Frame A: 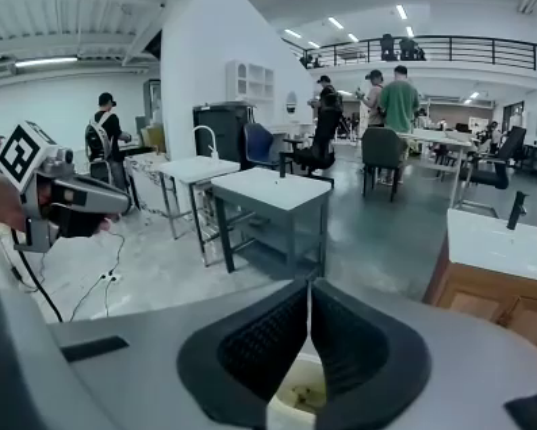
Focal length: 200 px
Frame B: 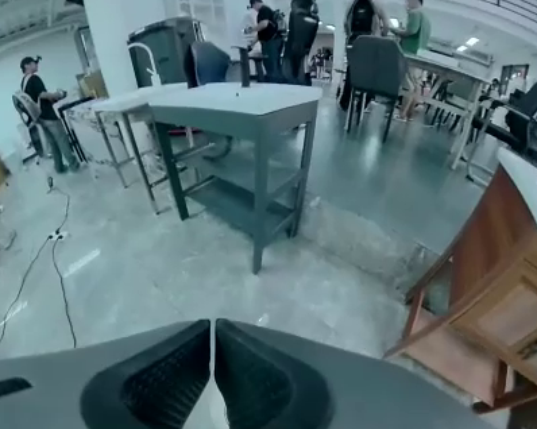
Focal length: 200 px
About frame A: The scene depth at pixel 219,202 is 1.45 m.
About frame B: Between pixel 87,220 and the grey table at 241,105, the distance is 1.55 m.
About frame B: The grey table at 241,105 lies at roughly 0.60 m from the camera.
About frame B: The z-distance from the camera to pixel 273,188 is 0.82 m.
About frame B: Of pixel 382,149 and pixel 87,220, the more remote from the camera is pixel 382,149.
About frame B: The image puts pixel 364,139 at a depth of 1.76 m.
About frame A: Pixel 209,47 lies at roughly 2.64 m from the camera.
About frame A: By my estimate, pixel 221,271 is 1.75 m from the camera.
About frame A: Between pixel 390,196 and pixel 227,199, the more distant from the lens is pixel 390,196.
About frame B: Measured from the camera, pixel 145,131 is 1.77 m away.
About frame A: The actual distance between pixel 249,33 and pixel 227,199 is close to 3.77 m.
